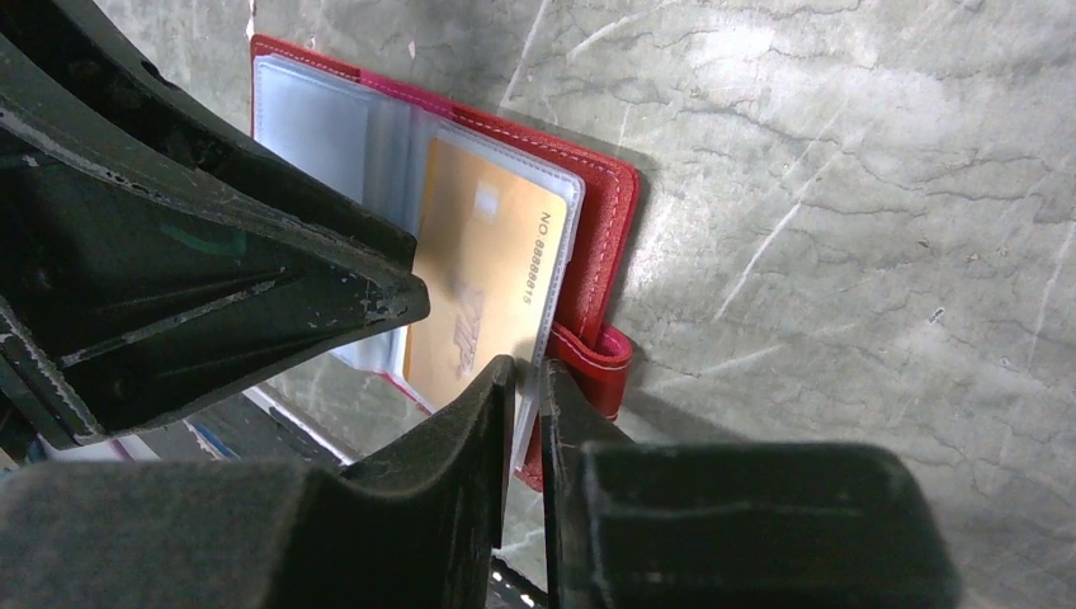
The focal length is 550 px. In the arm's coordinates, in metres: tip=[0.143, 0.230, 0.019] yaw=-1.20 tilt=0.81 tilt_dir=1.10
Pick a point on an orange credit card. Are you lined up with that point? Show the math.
Orange credit card: at (491, 231)
Going straight down, the gripper lands at: (528, 370)
Error right in the image ≈ -0.013 m
Error up in the image ≈ 0.036 m
Image right, in the arm's axes = (cos(yaw), sin(yaw)) = (cos(-1.20), sin(-1.20)) = (0.362, -0.932)
Image up, in the arm's axes = (-sin(yaw), cos(yaw)) = (0.932, 0.362)
Move = error right × image right + error up × image up = -0.013 × (0.362, -0.932) + 0.036 × (0.932, 0.362) = (0.029, 0.025) m
Target = tip + move = (0.143, 0.230) + (0.029, 0.025) = (0.172, 0.255) m
Length of the move = √(0.029² + 0.025²) = 0.038 m
Lined up (within 0.02 m)? 0.038 ≥ 0.02, so no
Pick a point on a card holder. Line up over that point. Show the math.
Card holder: at (588, 343)
Going straight down, the gripper lands at: (528, 370)
Error right in the image ≈ 0.014 m
Error up in the image ≈ 0.008 m
Image right, in the arm's axes = (cos(yaw), sin(yaw)) = (cos(-1.20), sin(-1.20)) = (0.362, -0.932)
Image up, in the arm's axes = (-sin(yaw), cos(yaw)) = (0.932, 0.362)
Move = error right × image right + error up × image up = 0.014 × (0.362, -0.932) + 0.008 × (0.932, 0.362) = (0.013, -0.010) m
Target = tip + move = (0.143, 0.230) + (0.013, -0.010) = (0.156, 0.220) m
Length of the move = √(0.013² + (-0.010)²) = 0.016 m
Lined up to begin with (within 0.02 m)? 0.016 < 0.02, so yes
